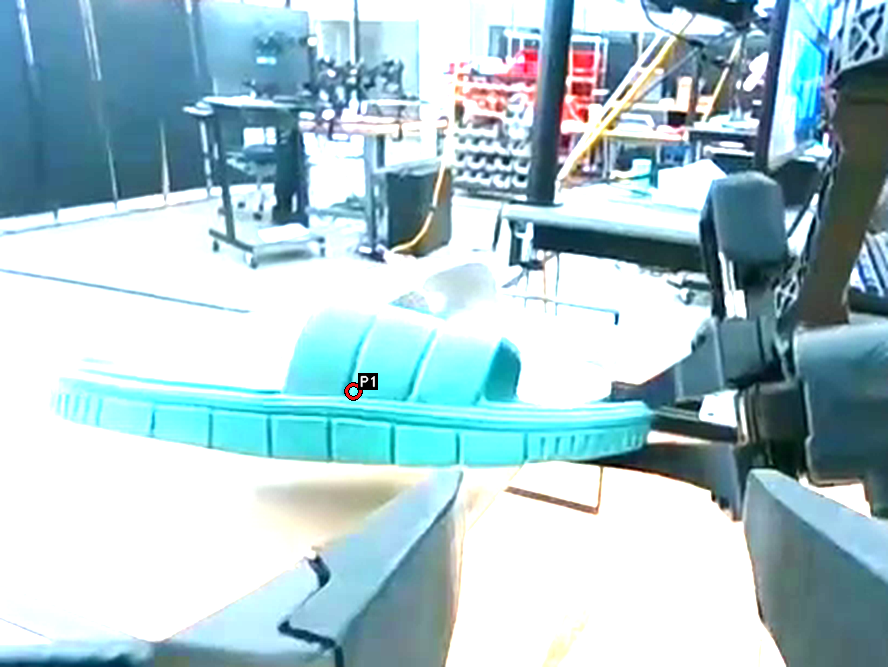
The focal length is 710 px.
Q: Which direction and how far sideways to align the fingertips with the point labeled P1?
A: left: 8.4 cm
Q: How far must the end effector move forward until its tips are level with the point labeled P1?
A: approx. 15.9 cm
